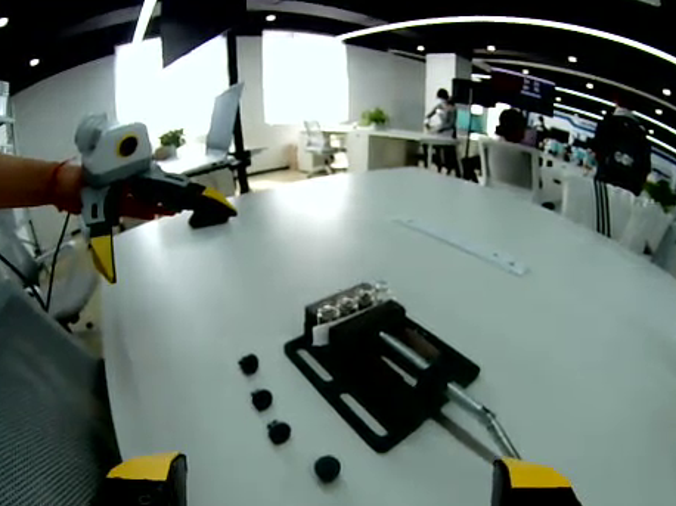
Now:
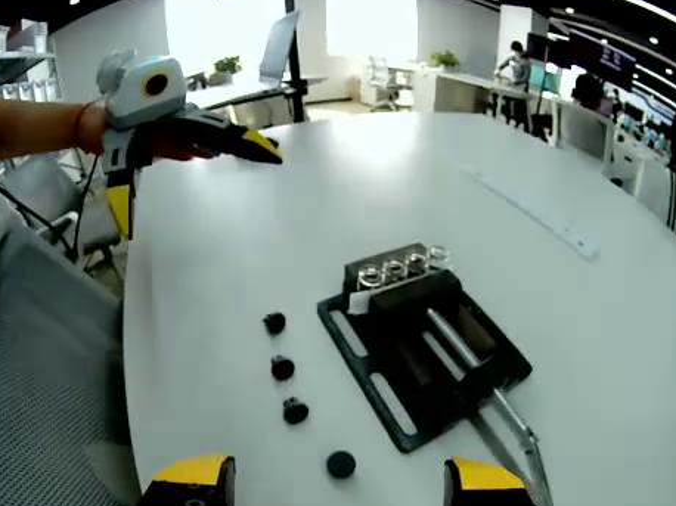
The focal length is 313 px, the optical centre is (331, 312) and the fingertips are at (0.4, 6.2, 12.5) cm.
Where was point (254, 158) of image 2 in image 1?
[211, 218]
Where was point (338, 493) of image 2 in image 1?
[327, 494]
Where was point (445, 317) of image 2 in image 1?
[396, 337]
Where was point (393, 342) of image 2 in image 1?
[355, 368]
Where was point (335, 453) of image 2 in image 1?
[321, 458]
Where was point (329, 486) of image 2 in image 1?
[318, 489]
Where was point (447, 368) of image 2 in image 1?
[405, 379]
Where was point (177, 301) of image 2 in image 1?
[154, 354]
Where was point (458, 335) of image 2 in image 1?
[410, 349]
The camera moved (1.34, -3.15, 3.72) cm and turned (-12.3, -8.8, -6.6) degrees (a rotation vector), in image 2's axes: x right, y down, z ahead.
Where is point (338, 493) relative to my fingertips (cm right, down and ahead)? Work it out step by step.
Same point in image 1: (327, 494)
Lens distortion: large, but it mostly cancels out here
With the camera's turn undone = (327, 494) rotated by (12.3, 8.8, 6.6) degrees = (358, 415)
Disparity in y = 415 - 493 = -78 px
Pixels from centre = 415 - 312 = 103 px
Depth = (focal length * move down - pixels from centre * move ahead) / disparity = (313 * (-3.15) - 103 * 3.72) / (-78) = (-985.95 - 383.16) / (-78) = -1369.11 / (-78) = 17.6 cm
Right of the camera: about 0.4 cm
Down from the camera: about 11.6 cm
Offset = (right, down, depth) - fingertips = (0.4, 11.6, 17.6) - (0.4, 6.2, 12.5) = (0.0, 5.4, 5.1) cm
Between the fingers? no
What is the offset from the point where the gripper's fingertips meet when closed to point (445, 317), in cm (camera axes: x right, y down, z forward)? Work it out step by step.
Same point in image 1: (396, 337)
Lens distortion: small
With the camera's turn undone = (396, 337) rotated by (12.3, 8.8, 6.6) degrees = (449, 280)
Disparity in y = 280 - 317 = -37 px
Pixels from centre = 280 - 312 = -32 px
Depth = (focal length * move down - pixels from centre * move ahead) / disparity = (313 * (-3.15) - (-32) * 3.72) / (-37) = (-985.95 - (-119.04)) / (-37) = -866.91 / (-37) = 23.4 cm
Right of the camera: about 8.8 cm
Down from the camera: about 0.5 cm
Offset = (right, down, depth) - fingertips = (8.8, 0.5, 23.4) - (0.4, 6.2, 12.5) = (8.4, -5.7, 10.9) cm
Between the fingers? no
